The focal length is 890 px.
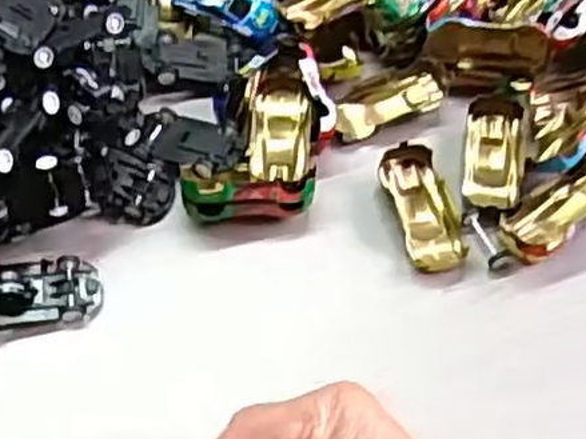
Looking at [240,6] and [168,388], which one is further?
[240,6]

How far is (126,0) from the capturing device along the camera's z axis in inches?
19.54

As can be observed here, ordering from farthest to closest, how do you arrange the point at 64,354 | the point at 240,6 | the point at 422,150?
the point at 240,6 > the point at 422,150 > the point at 64,354

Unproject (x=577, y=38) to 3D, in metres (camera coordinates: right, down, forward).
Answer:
(0.152, -0.097, 0.486)

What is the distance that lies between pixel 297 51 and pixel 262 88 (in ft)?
0.088

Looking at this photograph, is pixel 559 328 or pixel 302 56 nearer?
pixel 559 328

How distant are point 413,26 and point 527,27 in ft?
0.197

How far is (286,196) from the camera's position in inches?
16.58

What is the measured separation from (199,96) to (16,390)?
0.583ft

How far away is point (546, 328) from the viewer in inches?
16.11

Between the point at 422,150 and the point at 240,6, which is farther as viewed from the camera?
the point at 240,6

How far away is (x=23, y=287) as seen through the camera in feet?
1.301

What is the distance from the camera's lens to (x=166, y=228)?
0.434 metres

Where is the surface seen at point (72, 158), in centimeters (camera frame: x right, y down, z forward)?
(-10.3, -2.9, 41.5)

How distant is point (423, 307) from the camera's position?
16.40 inches

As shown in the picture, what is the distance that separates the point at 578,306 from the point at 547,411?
5.1 centimetres

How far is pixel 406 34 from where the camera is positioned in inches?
19.05

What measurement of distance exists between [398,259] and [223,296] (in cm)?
8.5

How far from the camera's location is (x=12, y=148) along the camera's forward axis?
37.7cm

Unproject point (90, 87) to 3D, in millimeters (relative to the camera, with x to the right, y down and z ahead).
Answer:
(-94, -61, 409)

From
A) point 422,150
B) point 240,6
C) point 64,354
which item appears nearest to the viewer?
point 64,354

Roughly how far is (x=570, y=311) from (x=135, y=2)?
0.283m

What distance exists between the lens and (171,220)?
0.437 metres
